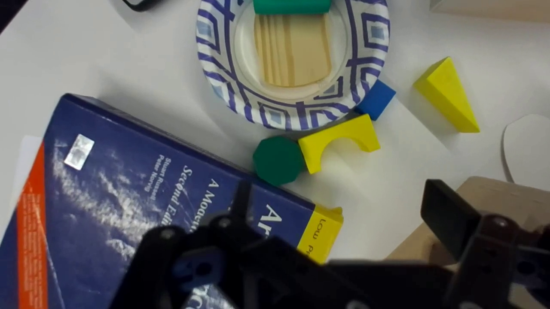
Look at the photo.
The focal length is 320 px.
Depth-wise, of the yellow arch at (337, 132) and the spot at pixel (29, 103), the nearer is the yellow arch at (337, 132).
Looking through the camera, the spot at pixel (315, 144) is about 25.5 cm away.
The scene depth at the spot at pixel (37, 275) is 24.7 cm.
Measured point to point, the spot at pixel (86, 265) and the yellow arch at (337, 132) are 22.3 cm apart.
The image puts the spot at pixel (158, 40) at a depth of 28.4 cm.
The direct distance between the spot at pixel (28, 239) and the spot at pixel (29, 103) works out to 12.9 cm.
